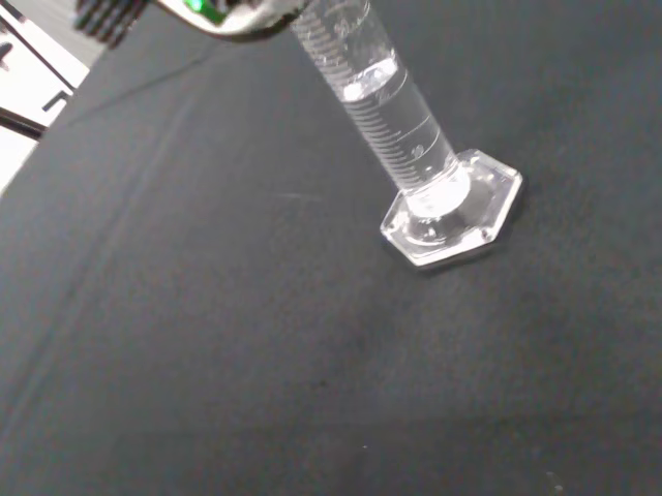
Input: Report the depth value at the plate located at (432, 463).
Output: No plate in view, so I can't say.
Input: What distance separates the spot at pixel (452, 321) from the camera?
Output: Approximately 24.0 centimetres.
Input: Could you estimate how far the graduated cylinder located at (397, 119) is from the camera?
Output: The depth is 23.0 centimetres.
